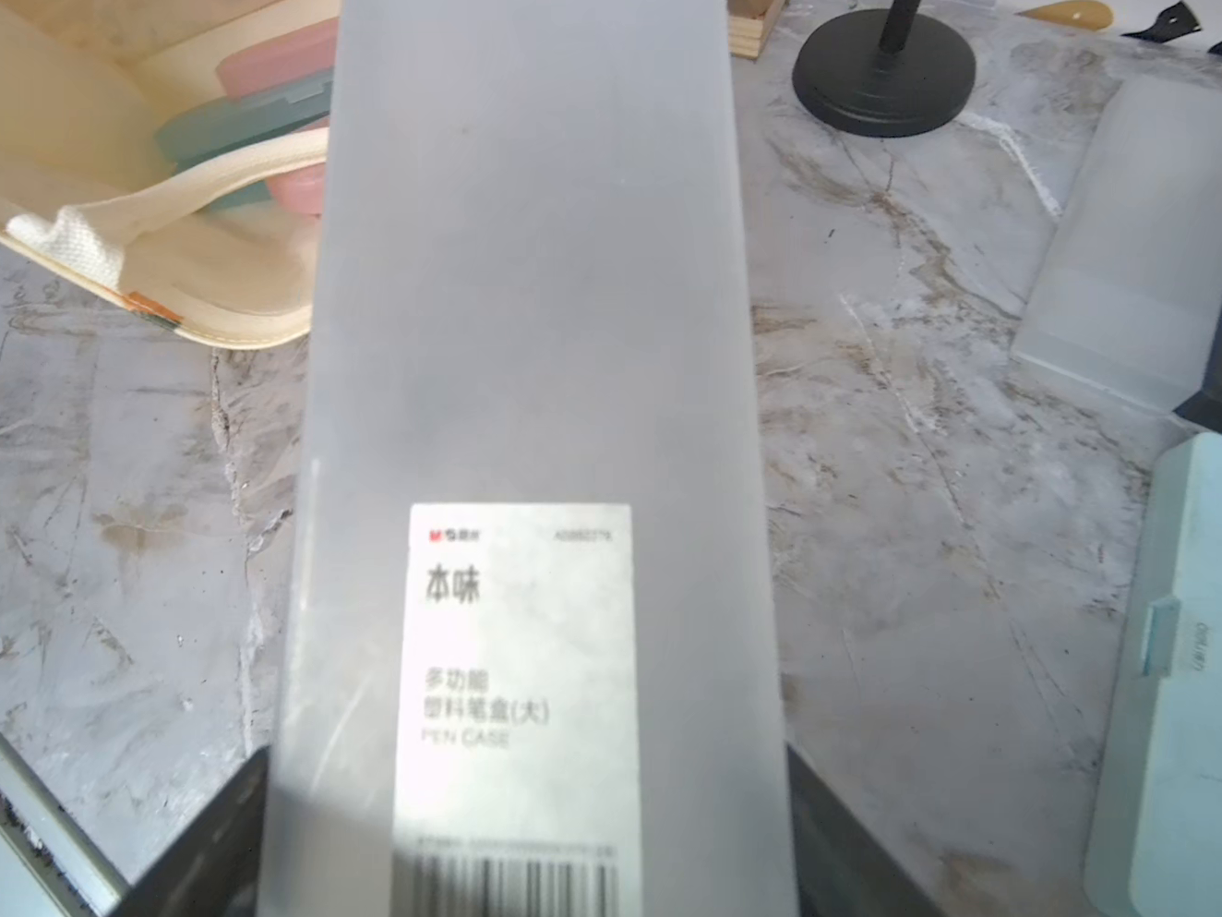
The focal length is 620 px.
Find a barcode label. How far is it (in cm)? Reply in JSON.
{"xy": [490, 905], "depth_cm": 7.3}
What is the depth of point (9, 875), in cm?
28.1
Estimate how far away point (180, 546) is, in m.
0.344
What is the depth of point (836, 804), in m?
0.078
